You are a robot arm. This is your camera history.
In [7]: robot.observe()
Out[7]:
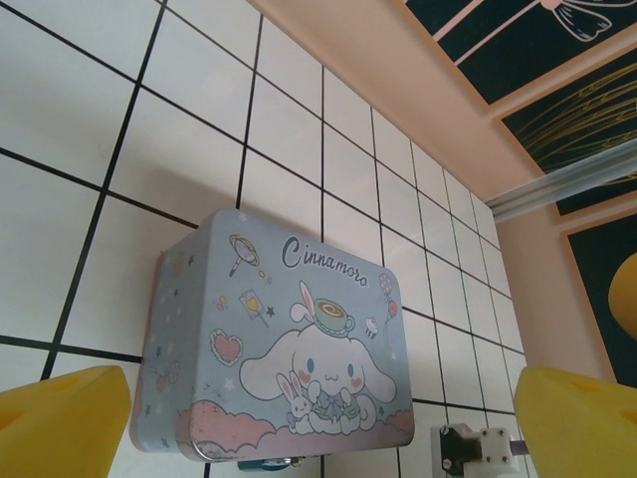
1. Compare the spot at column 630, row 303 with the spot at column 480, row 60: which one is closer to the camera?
The spot at column 480, row 60, I think.
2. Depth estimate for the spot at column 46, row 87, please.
The spot at column 46, row 87 sits about 249 mm away.
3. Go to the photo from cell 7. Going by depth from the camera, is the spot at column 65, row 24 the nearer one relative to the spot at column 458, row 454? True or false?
false
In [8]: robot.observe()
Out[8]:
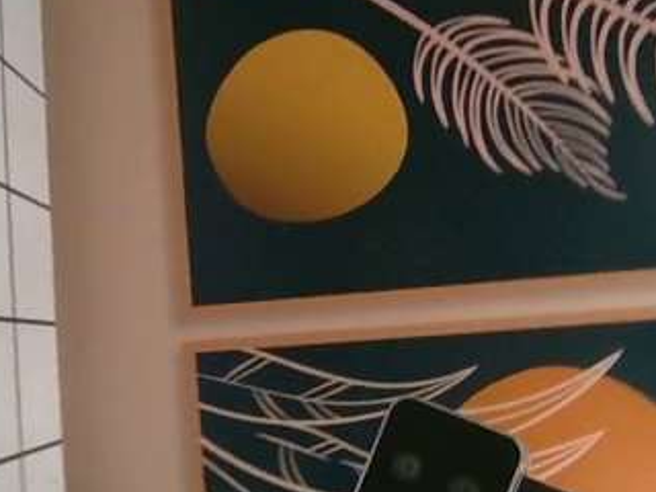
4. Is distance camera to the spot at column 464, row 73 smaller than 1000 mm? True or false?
true
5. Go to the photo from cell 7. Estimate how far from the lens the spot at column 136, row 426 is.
Estimated at 215 mm.
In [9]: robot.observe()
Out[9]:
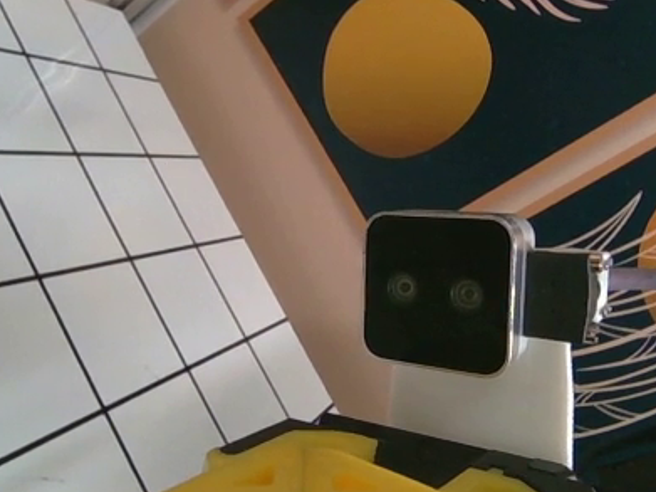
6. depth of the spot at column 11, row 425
It's 366 mm away.
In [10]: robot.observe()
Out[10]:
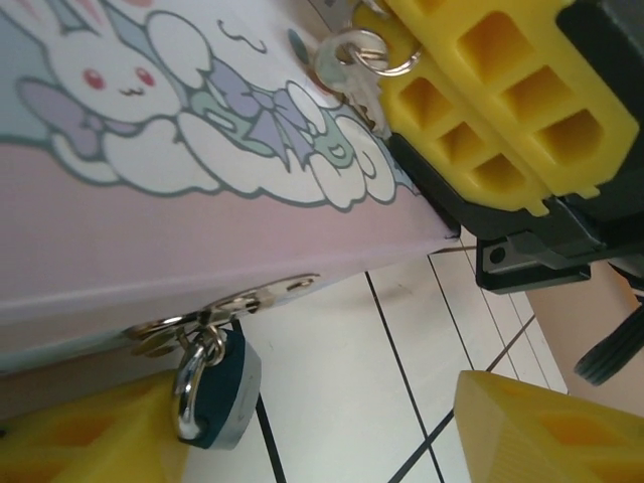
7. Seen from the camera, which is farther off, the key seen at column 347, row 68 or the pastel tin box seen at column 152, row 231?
It would be the key.
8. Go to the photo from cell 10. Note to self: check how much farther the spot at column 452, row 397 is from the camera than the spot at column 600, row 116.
The spot at column 452, row 397 sits 172 mm further back.
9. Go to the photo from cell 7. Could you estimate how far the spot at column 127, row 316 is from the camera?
Maybe 237 mm.
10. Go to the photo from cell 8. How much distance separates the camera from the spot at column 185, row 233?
Roughly 738 mm from the viewpoint.
